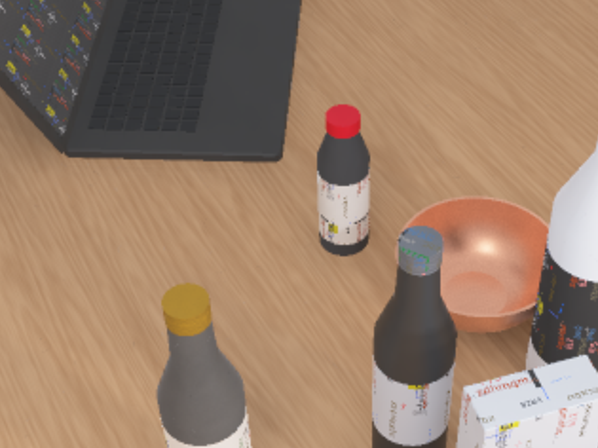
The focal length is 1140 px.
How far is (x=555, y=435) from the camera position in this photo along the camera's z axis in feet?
2.41

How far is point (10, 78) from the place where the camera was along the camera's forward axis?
1.12 m

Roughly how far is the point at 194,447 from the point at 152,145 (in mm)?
457

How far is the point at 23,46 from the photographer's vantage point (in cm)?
115.6

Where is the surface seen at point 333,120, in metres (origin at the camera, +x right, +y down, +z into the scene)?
(0.029, -0.087, 0.969)

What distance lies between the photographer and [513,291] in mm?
1014

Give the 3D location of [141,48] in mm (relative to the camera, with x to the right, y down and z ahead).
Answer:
(-174, -194, 1282)

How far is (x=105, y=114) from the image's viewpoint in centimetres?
120.1

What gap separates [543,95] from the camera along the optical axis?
4.003 ft

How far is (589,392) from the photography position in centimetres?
72.4

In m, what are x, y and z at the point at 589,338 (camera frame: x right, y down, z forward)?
(0.224, 0.089, 0.869)

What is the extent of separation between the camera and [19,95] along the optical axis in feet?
3.69

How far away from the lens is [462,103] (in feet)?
3.99
